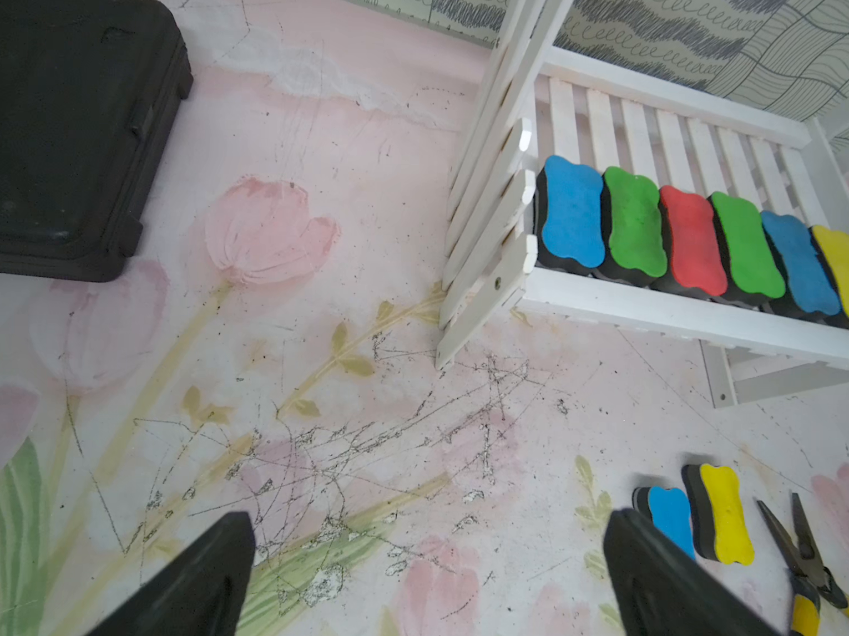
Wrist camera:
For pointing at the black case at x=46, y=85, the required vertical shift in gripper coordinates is up.
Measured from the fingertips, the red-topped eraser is 0.212 metres away.
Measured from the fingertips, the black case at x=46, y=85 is 0.384 metres away.
